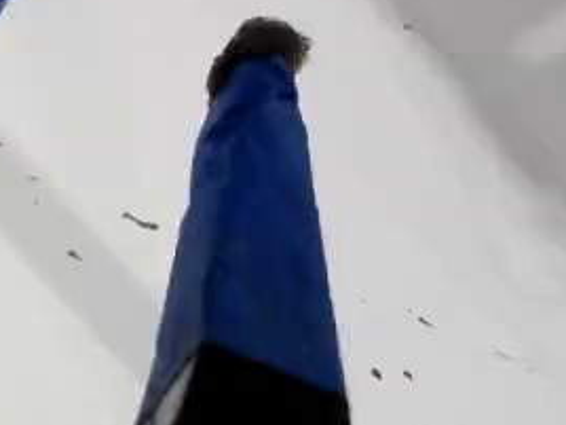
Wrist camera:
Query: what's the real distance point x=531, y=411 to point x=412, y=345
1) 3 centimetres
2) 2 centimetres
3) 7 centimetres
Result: 1) 3 centimetres
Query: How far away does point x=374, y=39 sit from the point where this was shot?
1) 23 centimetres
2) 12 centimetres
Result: 1) 23 centimetres
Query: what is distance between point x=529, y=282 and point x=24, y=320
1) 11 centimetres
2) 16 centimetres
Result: 2) 16 centimetres
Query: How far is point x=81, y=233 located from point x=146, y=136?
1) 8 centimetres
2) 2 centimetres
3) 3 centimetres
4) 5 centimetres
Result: 4) 5 centimetres
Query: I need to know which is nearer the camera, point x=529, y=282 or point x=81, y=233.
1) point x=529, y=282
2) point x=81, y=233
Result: 1) point x=529, y=282
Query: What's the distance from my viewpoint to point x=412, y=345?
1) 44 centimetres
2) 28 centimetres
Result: 2) 28 centimetres
